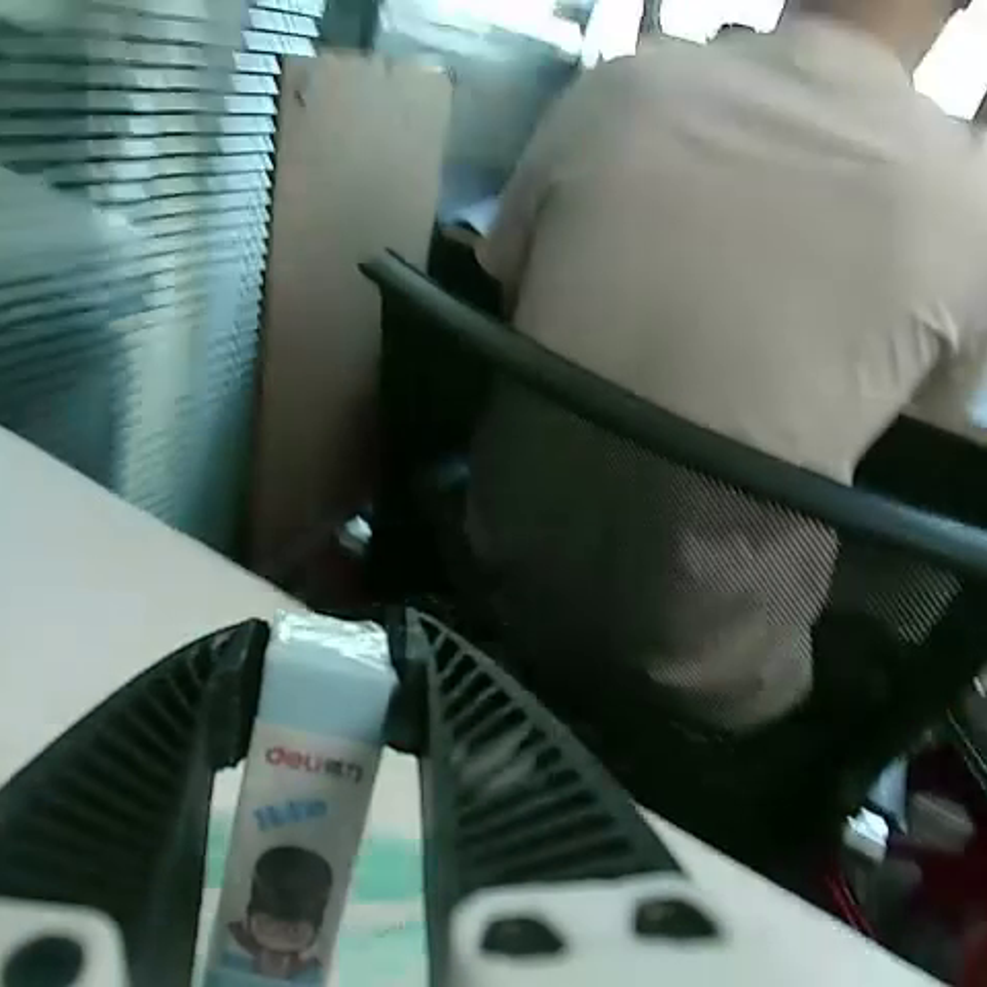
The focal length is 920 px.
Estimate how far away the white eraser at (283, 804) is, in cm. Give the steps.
Physical span ≈ 1.8 cm
Endpoints: (239, 796), (364, 820)
Span in the image = √((364 − 239)² + (820 − 796)²) = 127 px
Distance = focal length × physical span / span in the image = 920 × 1.8 / 127 = 13.0 cm
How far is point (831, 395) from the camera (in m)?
0.72
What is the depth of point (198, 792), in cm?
10.5
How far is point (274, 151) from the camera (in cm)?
113.6
